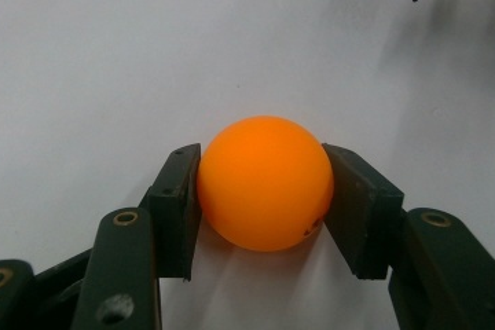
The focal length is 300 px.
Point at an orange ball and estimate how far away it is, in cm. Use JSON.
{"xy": [264, 173], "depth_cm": 6.7}
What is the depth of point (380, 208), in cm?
6.8
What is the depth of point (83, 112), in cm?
12.8
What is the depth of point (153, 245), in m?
0.062
